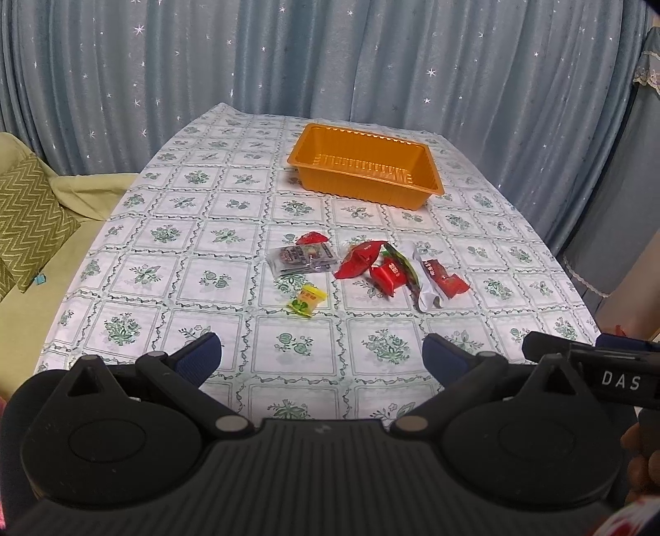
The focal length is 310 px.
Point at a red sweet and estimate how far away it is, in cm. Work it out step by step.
Position in the image: (363, 255)
Endpoints: (340, 278), (378, 241)
Size in the image = √((378 − 340)² + (278 − 241)²) = 53 px
Physical size ≈ 6.9 cm
Distance from the camera = focal length × physical size / size in the image = 310 × 6.9 / 53 = 40.4 cm
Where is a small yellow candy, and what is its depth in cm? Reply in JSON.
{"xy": [310, 296], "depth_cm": 35.5}
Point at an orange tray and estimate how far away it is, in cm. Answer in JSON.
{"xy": [361, 175], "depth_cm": 48.7}
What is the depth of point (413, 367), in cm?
30.8
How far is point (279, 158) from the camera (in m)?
0.635
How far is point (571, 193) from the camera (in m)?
1.104
